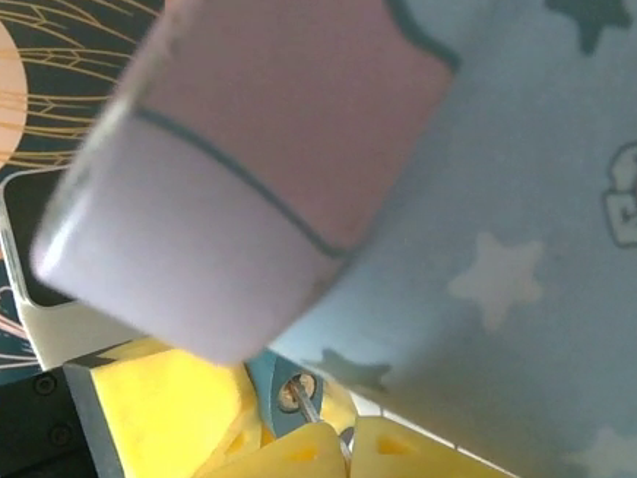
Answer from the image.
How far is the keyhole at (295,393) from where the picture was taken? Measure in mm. 110 millimetres
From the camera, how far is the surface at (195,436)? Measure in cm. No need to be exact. 11 centimetres
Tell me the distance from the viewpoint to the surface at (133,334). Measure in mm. 192 millimetres
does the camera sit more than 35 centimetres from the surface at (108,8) yes
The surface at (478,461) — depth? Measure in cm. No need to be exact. 7 centimetres
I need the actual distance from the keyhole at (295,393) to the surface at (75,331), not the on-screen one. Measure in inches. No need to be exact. 4 inches
